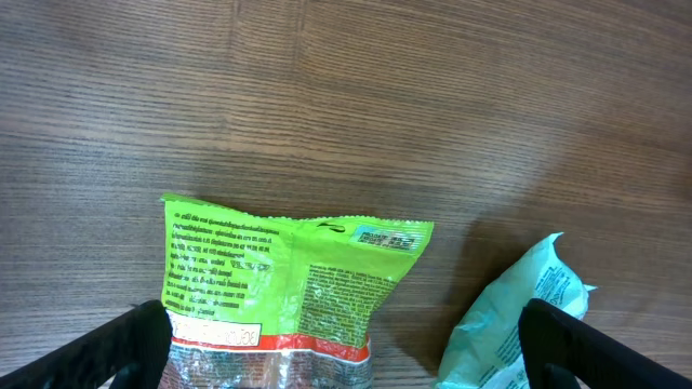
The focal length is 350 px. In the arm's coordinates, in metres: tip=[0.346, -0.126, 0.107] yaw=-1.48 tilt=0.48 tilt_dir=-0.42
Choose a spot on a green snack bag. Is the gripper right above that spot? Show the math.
Green snack bag: at (279, 282)
Spot straight below the gripper: (301, 252)
Gap right in the picture: about -0.012 m
Gap up in the picture: about -0.015 m
Picture right, in the arm's axes = (cos(yaw), sin(yaw)) = (cos(-1.48), sin(-1.48)) = (0.091, -0.996)
Picture up, in the arm's axes = (-sin(yaw), cos(yaw)) = (0.996, 0.091)
Move = gap right * picture right + gap up * picture up = -0.012 * (0.091, -0.996) + (-0.015) * (0.996, 0.091) = (-0.016, 0.011) m
New position = tip + move = (0.346, -0.126) + (-0.016, 0.011) = (0.330, -0.115) m
Distance to move = sqrt((-0.016)^2 + 0.011^2) = 0.019 m
Lined up (within 0.02 m)? 0.019 < 0.02, so yes
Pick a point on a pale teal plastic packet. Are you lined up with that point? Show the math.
Pale teal plastic packet: at (481, 360)
Spot straight below the gripper: (301, 252)
Gap right in the picture: about 0.109 m
Gap up in the picture: about -0.071 m
Picture right, in the arm's axes = (cos(yaw), sin(yaw)) = (cos(-1.48), sin(-1.48)) = (0.091, -0.996)
Picture up, in the arm's axes = (-sin(yaw), cos(yaw)) = (0.996, 0.091)
Move = gap right * picture right + gap up * picture up = 0.109 * (0.091, -0.996) + (-0.071) * (0.996, 0.091) = (-0.061, -0.115) m
New position = tip + move = (0.346, -0.126) + (-0.061, -0.115) = (0.285, -0.241) m
Distance to move = sqrt((-0.061)^2 + (-0.115)^2) = 0.130 m
Lined up (within 0.02 m)? 0.130 >= 0.02, so no
